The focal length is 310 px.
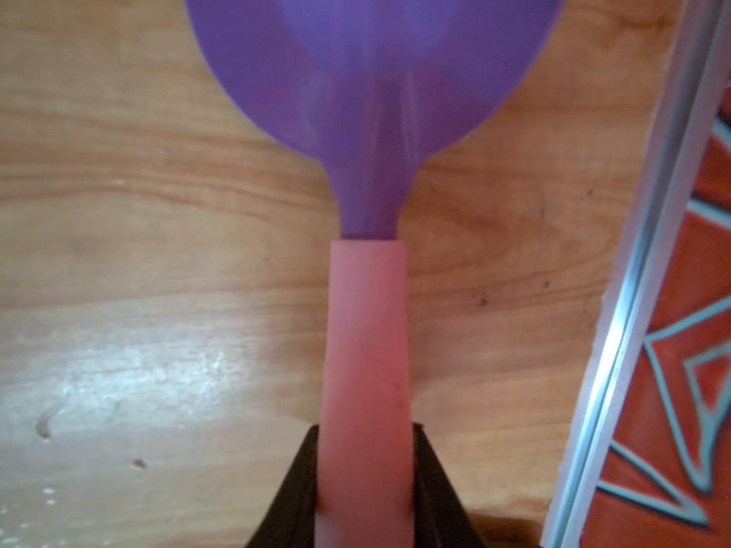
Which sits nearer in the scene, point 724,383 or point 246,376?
point 246,376

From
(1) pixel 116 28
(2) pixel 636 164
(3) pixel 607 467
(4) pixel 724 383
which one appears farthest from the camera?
(3) pixel 607 467

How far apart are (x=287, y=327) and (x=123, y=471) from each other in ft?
0.235

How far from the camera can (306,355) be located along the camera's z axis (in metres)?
0.096

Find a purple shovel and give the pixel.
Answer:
(363, 95)

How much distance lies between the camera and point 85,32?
0.211 feet

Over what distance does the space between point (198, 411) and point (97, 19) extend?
0.097m

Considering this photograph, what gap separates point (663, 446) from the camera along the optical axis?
17.9cm

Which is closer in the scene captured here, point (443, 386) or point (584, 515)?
point (443, 386)

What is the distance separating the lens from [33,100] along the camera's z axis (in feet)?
0.219

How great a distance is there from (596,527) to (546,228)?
0.726 ft

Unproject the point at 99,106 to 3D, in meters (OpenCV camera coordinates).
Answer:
(-0.060, -0.036, 0.069)

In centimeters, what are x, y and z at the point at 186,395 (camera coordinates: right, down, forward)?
(-5.5, 3.5, 9.5)

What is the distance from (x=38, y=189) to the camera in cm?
7.2

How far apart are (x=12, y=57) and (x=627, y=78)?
15.1 cm

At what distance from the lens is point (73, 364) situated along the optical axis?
3.43 inches

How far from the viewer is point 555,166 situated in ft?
0.296

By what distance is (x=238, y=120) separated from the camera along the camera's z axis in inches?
2.90
